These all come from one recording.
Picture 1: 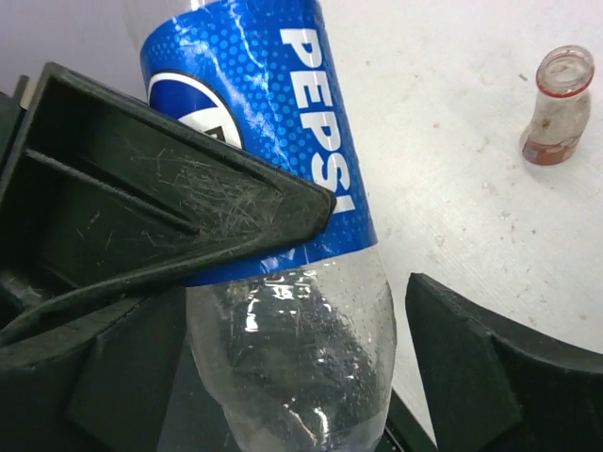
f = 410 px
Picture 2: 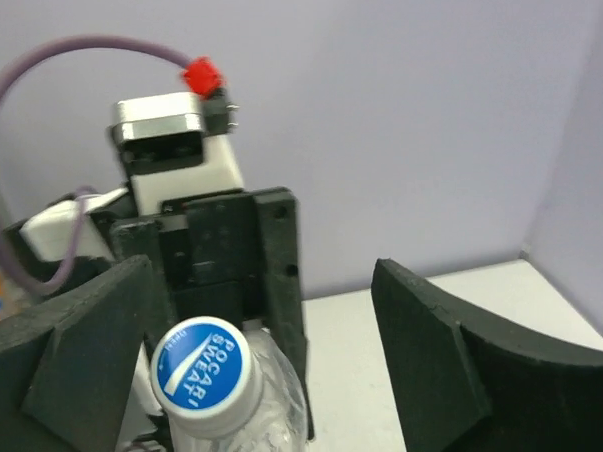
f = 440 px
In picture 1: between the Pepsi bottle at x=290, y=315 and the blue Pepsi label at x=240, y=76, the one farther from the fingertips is the blue Pepsi label.
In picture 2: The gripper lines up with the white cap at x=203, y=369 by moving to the left.
